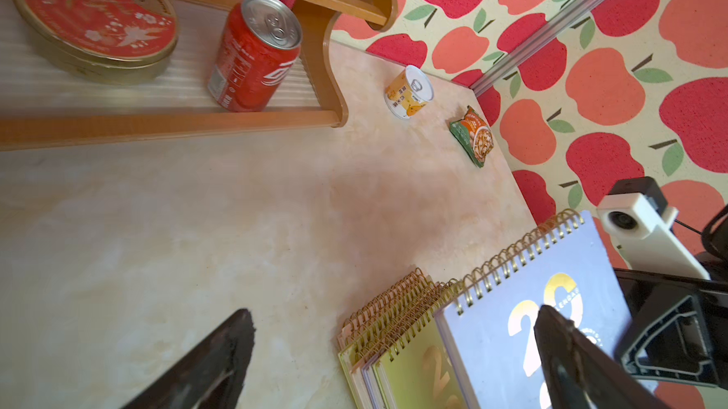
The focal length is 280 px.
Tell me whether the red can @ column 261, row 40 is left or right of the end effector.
left
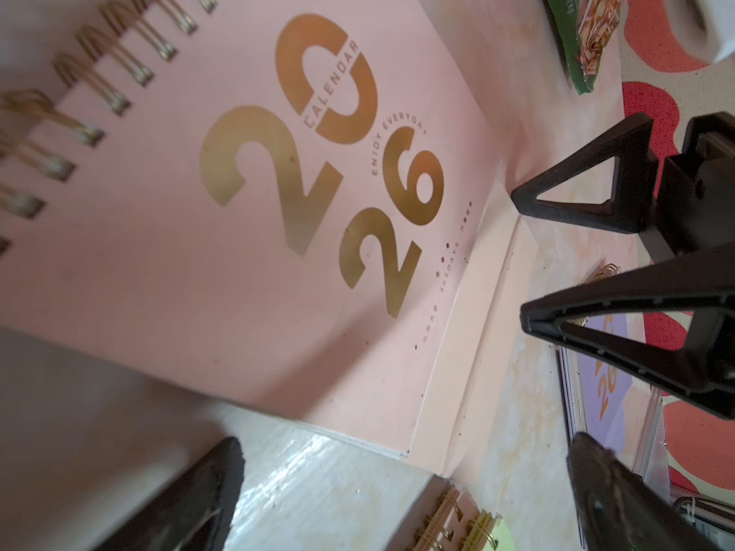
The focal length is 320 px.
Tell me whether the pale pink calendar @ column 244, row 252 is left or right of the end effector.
left
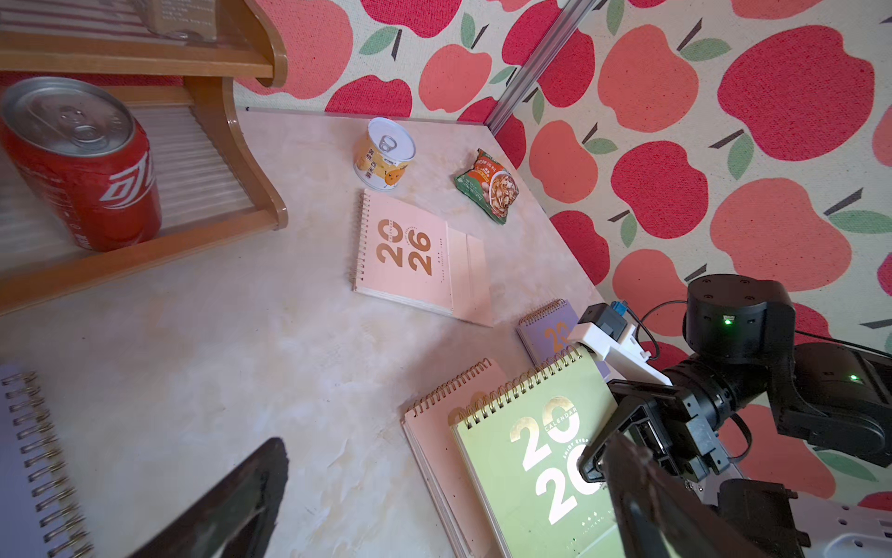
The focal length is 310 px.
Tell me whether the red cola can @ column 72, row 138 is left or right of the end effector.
left
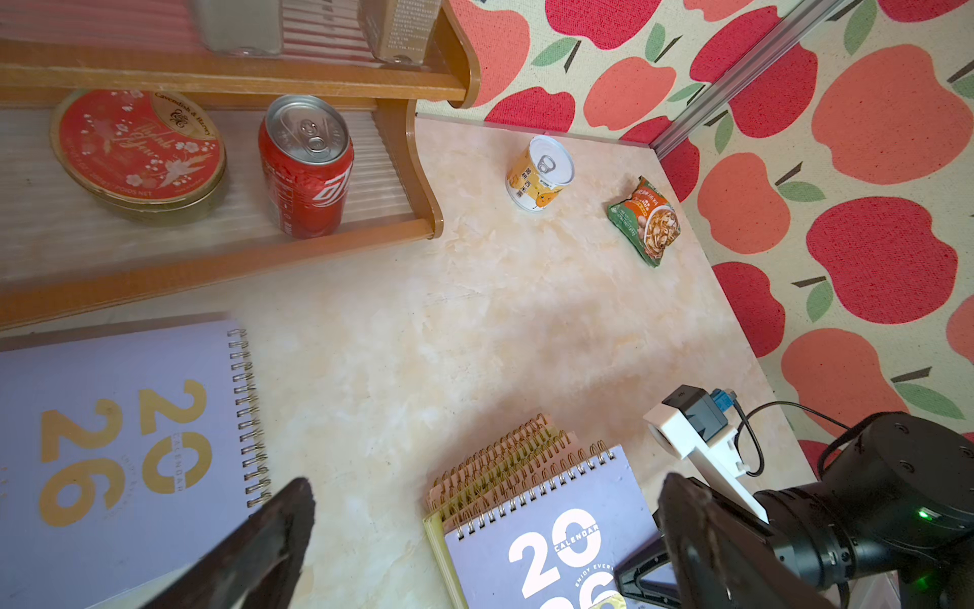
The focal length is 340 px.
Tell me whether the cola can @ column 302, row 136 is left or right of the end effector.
left
